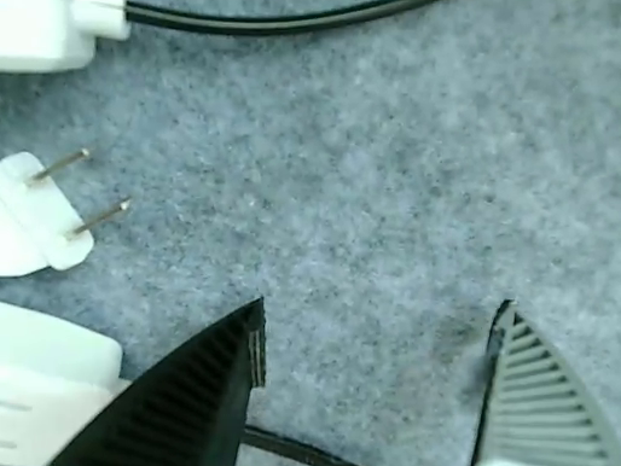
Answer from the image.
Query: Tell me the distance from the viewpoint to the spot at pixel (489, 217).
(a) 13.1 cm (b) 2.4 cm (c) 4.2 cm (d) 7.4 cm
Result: (a) 13.1 cm
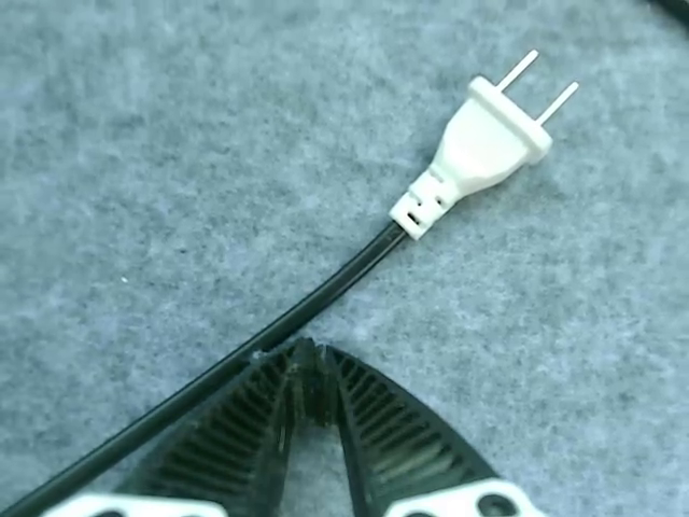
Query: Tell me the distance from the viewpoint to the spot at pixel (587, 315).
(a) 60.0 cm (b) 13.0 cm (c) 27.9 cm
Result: (b) 13.0 cm
